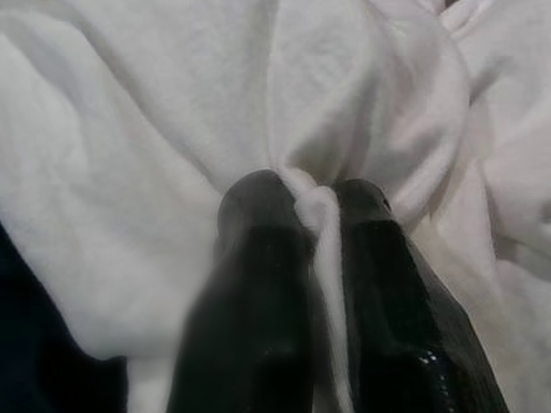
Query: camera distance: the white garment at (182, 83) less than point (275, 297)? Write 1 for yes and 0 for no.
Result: 0
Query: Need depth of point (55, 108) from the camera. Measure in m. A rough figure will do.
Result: 0.12
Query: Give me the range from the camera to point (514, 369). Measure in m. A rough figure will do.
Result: 0.09
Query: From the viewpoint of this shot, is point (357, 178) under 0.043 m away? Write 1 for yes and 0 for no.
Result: 0
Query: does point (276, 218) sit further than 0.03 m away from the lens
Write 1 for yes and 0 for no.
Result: 1
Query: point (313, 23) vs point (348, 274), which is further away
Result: point (313, 23)
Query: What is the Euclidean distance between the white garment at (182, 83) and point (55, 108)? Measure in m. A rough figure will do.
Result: 0.03
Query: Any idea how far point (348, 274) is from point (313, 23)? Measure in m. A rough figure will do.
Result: 0.06
